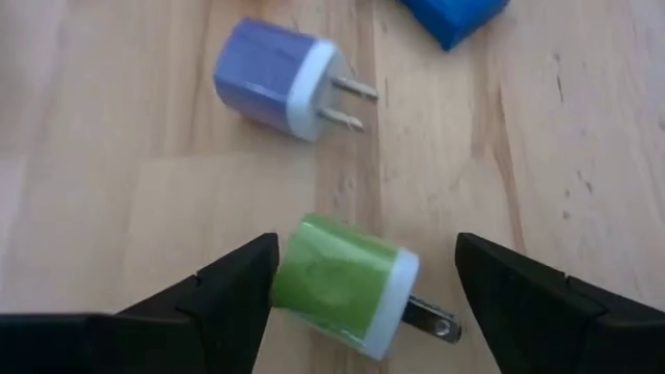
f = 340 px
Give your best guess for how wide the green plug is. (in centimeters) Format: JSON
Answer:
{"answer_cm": 3.2}
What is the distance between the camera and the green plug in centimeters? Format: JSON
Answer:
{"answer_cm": 8.2}
